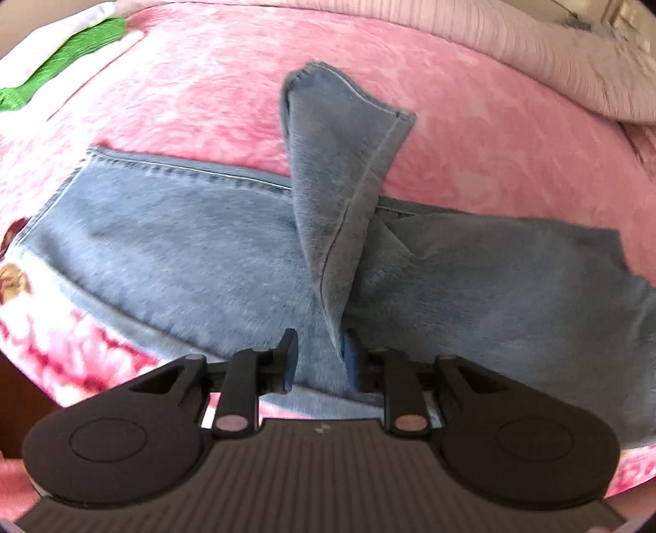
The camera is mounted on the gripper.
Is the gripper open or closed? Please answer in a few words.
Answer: The gripper is open.
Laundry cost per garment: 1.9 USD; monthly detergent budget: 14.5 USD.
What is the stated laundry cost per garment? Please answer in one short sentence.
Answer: The stated laundry cost per garment is 1.9 USD.
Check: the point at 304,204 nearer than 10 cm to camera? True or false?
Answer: false
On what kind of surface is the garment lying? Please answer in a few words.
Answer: A pink patterned blanket
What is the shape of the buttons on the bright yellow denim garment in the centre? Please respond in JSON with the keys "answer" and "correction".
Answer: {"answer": null, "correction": "The denim garment is blue-grey, not bright yellow, and no buttons are visible on it."}
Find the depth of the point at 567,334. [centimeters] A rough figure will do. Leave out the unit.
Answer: 22
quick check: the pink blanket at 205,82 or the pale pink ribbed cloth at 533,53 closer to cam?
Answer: pink blanket
